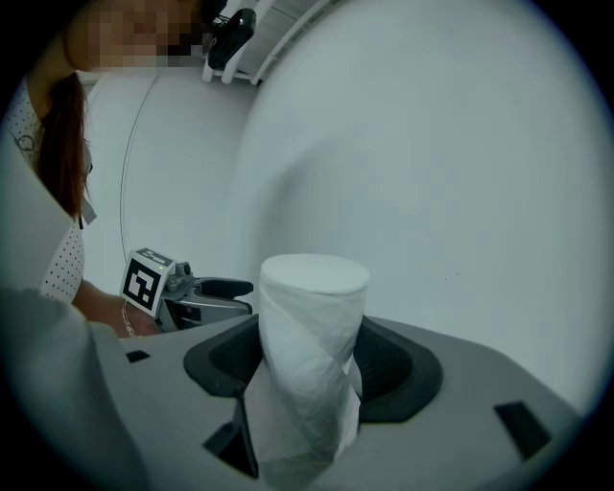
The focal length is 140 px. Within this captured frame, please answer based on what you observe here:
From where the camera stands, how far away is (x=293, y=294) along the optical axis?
59 millimetres

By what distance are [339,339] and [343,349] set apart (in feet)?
0.035

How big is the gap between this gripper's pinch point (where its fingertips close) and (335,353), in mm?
47

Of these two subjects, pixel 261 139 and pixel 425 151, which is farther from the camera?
pixel 261 139

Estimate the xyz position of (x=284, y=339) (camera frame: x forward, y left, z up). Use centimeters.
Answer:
(6.2, 1.1, -4.6)

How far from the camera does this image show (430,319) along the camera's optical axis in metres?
0.091

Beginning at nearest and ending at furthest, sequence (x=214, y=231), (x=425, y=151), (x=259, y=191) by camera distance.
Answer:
(x=425, y=151), (x=259, y=191), (x=214, y=231)

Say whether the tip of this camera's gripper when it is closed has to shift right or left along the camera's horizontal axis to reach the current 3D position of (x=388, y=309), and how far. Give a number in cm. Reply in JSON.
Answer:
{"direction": "right", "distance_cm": 8.4}

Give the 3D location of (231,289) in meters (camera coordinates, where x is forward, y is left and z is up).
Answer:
(0.282, 0.163, -0.094)

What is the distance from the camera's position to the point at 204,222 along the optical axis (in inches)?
30.29

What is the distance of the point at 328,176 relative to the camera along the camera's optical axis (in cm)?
19.2

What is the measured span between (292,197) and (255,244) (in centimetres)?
20.4

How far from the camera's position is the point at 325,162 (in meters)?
0.197

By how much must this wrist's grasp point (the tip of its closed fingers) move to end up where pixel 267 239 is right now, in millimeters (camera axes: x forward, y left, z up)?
(242, 93, 67)

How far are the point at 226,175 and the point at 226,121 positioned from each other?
40.6 centimetres

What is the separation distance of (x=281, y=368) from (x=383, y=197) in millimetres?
159

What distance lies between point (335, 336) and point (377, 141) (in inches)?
7.20

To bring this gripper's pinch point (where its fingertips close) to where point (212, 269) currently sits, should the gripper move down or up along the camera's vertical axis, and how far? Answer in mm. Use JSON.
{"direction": "down", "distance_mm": 106}

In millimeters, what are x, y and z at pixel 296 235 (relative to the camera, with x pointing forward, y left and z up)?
(255, 20, 17)

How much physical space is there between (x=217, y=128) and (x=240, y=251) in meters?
0.880

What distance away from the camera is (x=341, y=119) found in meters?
0.171

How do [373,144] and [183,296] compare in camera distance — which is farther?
[183,296]

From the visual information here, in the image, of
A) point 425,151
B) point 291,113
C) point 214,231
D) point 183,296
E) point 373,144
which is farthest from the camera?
point 214,231

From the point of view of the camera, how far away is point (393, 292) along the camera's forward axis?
0.121 m

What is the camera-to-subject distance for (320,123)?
20.6 centimetres

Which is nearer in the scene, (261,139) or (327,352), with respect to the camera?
(327,352)

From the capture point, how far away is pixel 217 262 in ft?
2.748
